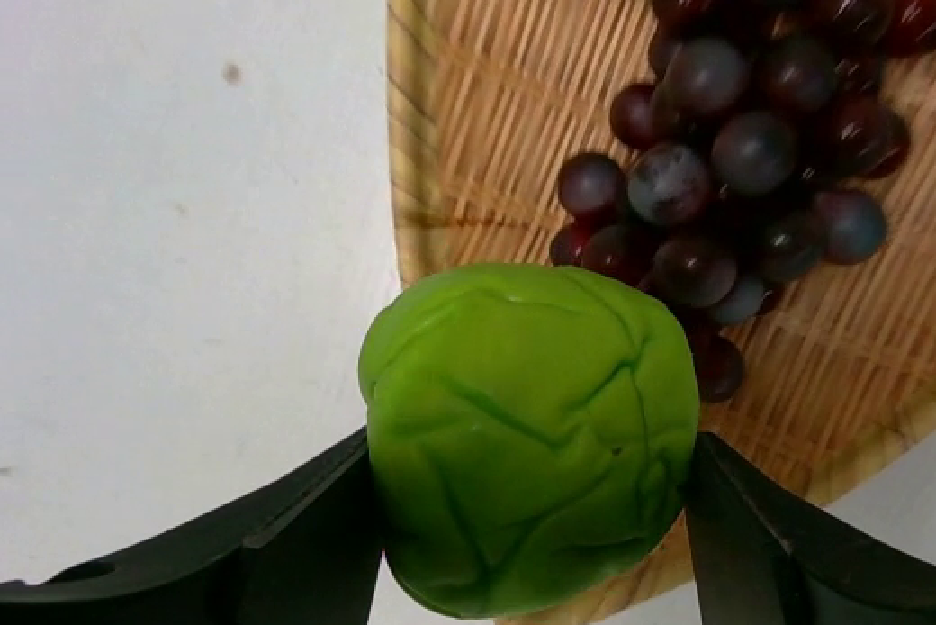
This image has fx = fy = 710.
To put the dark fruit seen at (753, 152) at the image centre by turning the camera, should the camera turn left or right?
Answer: right
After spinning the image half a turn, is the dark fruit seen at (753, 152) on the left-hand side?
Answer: yes
